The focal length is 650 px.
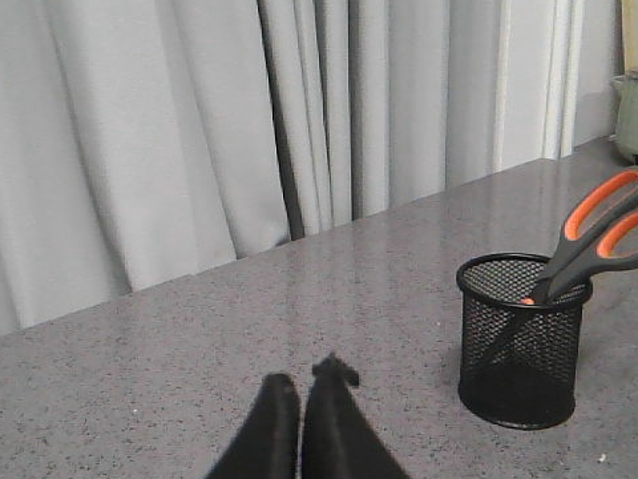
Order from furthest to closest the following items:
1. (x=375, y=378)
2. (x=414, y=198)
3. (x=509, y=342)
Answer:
(x=414, y=198)
(x=375, y=378)
(x=509, y=342)

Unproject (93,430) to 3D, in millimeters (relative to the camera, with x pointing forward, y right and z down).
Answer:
(475, -163, 138)

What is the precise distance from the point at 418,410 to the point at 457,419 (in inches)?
1.14

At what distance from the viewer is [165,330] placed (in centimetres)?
60.9

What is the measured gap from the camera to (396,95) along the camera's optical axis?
2.997 ft

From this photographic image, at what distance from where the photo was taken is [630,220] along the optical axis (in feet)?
1.461

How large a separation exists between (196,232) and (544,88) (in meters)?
0.654

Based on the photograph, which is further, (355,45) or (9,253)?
(355,45)

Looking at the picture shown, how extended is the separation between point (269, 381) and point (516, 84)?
3.298 feet

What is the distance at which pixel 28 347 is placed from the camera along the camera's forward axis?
0.588m

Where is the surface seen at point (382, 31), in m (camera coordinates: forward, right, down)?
(0.835, 0.080, -0.264)

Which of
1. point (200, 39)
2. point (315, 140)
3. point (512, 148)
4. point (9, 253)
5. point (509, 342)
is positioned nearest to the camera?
point (509, 342)

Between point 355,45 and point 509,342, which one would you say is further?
point 355,45

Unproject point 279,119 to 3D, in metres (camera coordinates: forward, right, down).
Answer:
(0.795, -0.048, -0.146)

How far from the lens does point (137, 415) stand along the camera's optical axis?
0.490 meters

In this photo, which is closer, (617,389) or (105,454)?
(105,454)

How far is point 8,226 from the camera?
0.589m

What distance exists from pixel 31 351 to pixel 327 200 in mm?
413

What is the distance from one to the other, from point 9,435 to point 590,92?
1.042m

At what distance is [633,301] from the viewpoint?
0.626m

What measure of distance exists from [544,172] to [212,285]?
596mm

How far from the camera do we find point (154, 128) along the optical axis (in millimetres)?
650

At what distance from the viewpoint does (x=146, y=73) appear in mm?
630
